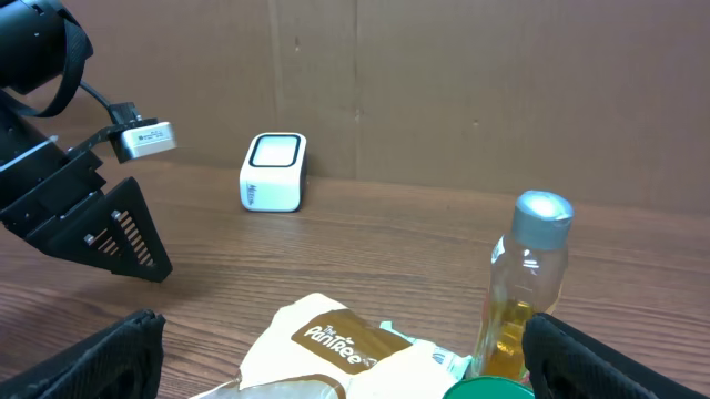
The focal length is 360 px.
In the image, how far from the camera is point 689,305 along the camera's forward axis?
1.173ft

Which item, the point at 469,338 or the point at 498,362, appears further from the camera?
the point at 469,338

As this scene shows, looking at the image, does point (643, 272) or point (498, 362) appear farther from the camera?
point (643, 272)

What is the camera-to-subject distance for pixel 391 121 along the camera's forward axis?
0.60 metres

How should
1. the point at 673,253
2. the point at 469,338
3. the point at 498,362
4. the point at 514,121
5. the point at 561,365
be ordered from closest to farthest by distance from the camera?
the point at 561,365
the point at 498,362
the point at 469,338
the point at 673,253
the point at 514,121

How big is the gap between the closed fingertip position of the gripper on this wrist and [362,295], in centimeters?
28.9

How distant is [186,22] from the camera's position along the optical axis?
0.62 metres

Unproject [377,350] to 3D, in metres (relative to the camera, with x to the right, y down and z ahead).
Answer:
(0.018, 0.105, 0.247)

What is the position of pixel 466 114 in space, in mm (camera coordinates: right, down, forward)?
(180, -130, 563)

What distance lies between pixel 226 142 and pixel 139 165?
19.7 cm

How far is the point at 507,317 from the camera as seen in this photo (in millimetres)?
221

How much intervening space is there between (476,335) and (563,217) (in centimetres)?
17.3

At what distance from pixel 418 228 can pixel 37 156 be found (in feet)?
1.32

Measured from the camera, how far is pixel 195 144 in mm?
726

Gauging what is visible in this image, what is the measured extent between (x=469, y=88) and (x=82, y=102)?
810mm

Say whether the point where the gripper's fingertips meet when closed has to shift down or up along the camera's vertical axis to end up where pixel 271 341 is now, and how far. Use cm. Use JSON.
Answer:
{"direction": "down", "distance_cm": 7.2}

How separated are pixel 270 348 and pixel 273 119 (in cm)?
47.6

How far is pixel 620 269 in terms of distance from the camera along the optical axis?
41.0 cm

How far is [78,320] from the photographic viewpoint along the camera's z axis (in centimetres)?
34.4

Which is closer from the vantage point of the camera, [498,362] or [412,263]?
[498,362]

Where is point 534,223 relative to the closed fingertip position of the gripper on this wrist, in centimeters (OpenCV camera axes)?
(10.3, -2.0, 10.8)

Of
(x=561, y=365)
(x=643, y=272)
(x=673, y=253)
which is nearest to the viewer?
(x=561, y=365)

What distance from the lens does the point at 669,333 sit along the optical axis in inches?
12.81

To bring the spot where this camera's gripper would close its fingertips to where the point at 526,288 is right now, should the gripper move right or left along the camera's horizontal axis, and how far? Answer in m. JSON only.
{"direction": "right", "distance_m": 0.103}

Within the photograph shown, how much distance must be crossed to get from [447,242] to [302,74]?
36.5cm

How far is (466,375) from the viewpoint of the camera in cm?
27.5

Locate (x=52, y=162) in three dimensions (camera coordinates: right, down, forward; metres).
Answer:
(-0.206, -0.024, 0.246)
